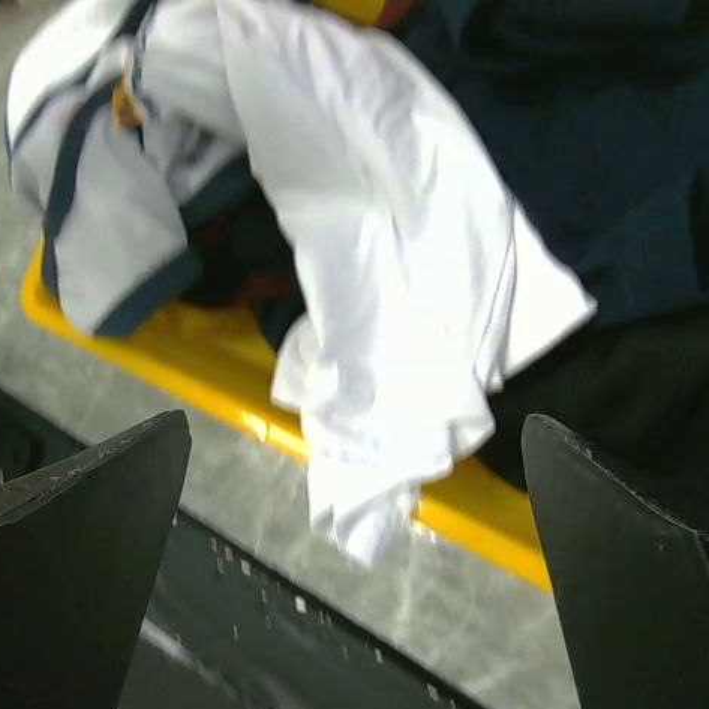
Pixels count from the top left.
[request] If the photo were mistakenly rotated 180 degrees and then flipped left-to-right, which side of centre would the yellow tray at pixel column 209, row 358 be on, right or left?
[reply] Left
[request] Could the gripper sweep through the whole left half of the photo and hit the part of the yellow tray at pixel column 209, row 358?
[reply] Yes
